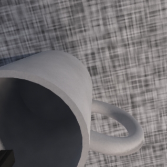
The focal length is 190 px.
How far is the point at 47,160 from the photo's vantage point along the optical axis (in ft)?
0.390

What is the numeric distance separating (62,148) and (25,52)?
86mm

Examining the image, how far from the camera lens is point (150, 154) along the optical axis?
18.2 cm

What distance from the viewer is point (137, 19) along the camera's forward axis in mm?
150

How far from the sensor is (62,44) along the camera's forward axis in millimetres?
160

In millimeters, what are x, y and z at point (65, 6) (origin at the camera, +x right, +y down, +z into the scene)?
(-14, -60, 152)

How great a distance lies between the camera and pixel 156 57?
0.157 m

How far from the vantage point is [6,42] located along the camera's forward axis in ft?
0.533

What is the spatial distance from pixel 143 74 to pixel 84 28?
0.209ft

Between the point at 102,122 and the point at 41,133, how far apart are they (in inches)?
2.25

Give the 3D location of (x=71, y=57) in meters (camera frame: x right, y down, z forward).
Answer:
(-0.009, -0.020, 0.149)

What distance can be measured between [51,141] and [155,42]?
114mm

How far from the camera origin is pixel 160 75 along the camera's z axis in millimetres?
161

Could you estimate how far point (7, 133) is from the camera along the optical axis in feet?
0.430

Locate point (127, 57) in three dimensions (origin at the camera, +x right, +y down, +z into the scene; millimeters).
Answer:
(38, -22, 159)

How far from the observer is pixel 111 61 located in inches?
6.32
